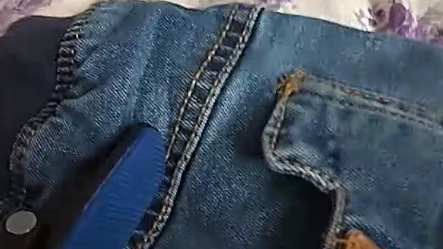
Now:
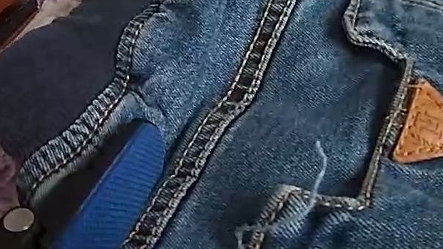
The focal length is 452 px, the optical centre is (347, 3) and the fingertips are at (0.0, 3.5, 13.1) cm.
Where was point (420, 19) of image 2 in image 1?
[359, 131]
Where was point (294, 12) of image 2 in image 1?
[209, 124]
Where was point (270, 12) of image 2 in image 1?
[180, 129]
